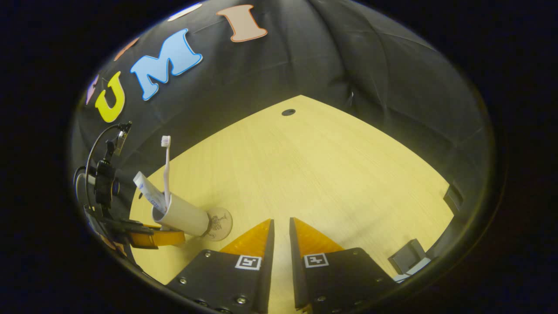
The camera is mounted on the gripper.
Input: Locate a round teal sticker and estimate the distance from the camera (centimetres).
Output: not in view
Input: Point to a toothbrush, then give the depth in centimetres.
Output: (166, 169), 16.7 cm
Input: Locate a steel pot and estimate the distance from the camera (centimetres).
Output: not in the image
